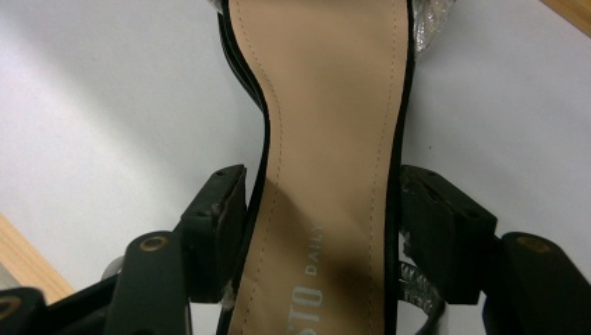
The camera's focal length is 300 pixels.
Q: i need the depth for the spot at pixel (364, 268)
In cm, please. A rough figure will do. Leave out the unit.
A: 8
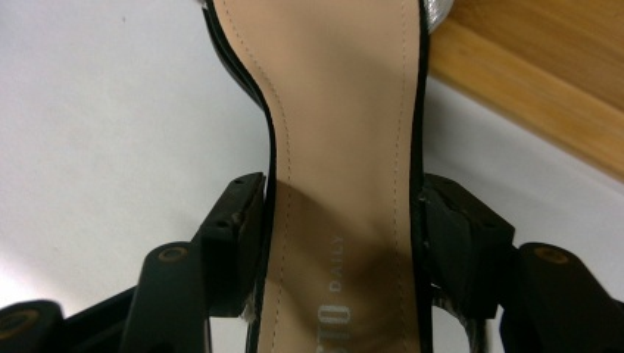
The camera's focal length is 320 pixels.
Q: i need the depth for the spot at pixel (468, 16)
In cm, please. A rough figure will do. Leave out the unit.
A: 13
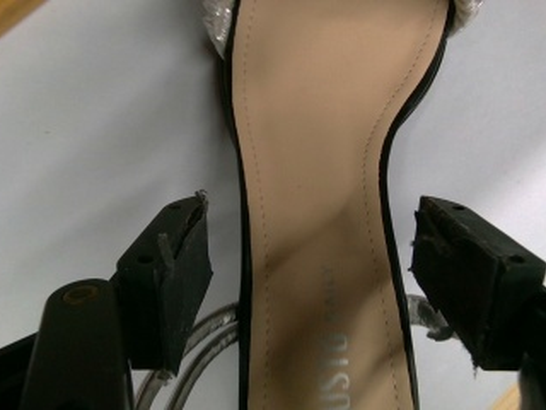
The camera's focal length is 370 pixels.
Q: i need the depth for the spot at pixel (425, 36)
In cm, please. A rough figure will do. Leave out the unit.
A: 13
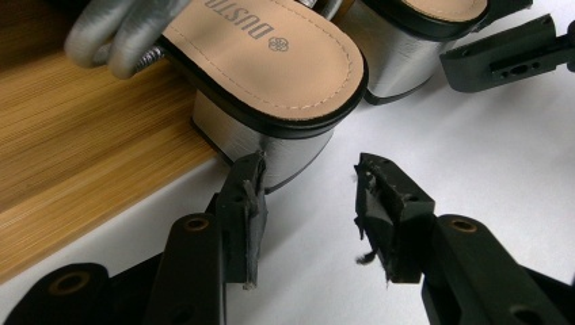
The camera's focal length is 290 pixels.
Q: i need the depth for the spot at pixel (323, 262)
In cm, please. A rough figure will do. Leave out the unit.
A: 13
